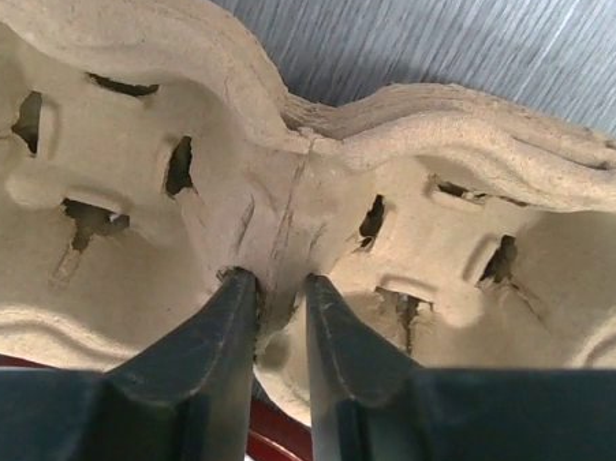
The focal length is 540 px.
> Depth to pixel (462, 192), please. I need it in cm.
16.9 cm.
> Need to know if pixel (179, 161) is further from the camera than pixel (277, 188). Return a boolean.
True
> camera to pixel (105, 216) distance pls
I need it in cm.
17.4 cm.
